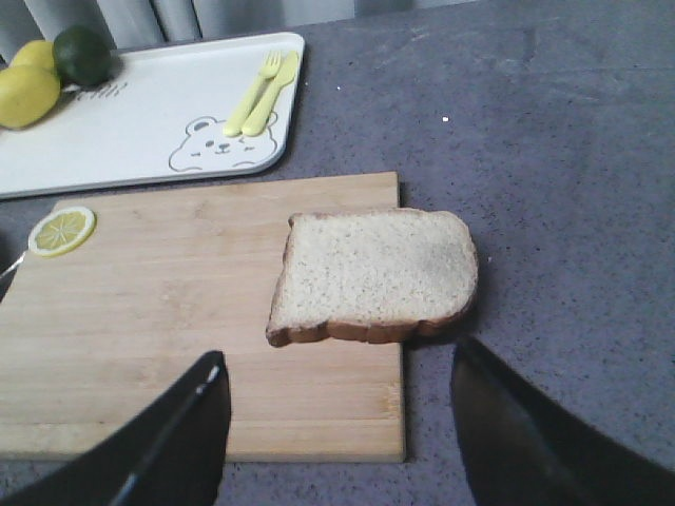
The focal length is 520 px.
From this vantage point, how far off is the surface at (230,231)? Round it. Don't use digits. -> Forty-three centimetres
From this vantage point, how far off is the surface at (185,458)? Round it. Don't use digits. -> Eight centimetres
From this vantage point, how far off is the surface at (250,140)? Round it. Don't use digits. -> Fifty-four centimetres
